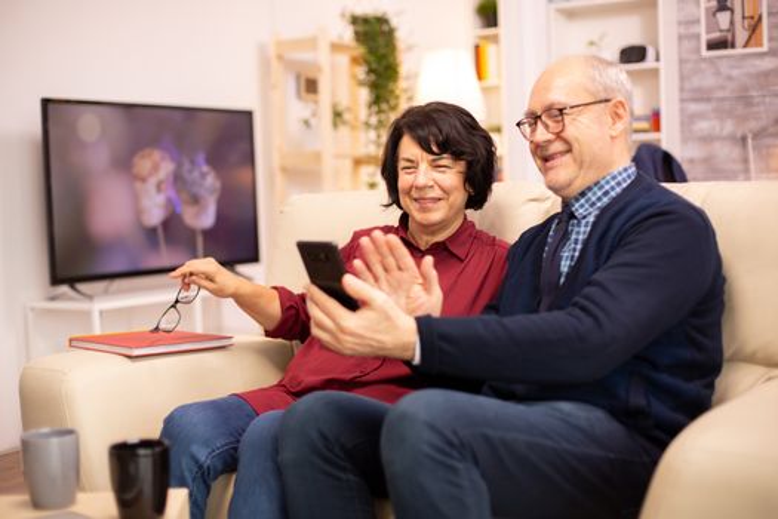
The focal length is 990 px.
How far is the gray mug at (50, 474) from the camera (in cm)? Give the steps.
Edges: (50, 428), (50, 509)
True size ~ 10.9 cm
Size in the image = 509 - 428 = 81 px
Depth = focal length * true size / size in the image = 990 * 10.9 / 81 = 133.2 cm
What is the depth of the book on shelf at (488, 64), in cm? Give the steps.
Edges: (485, 40), (487, 83)
True size ~ 25.8 cm
Size in the image = sqrt((487 - 485)**2 + (83 - 40)**2) = 43 px
Depth = focal length * true size / size in the image = 990 * 25.8 / 43 = 594.0 cm
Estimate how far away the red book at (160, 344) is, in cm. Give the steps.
Edges: (70, 347), (232, 337)
True size ~ 34.2 cm
Size in the image = sqrt((232 - 70)**2 + (347 - 337)**2) = 162 px
Depth = focal length * true size / size in the image = 990 * 34.2 / 162 = 209.0 cm
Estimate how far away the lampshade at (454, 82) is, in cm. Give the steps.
Edges: (425, 53), (484, 124)
True size ~ 37.6 cm
Size in the image = sqrt((484 - 425)**2 + (124 - 53)**2) = 92 px
Depth = focal length * true size / size in the image = 990 * 37.6 / 92 = 404.6 cm
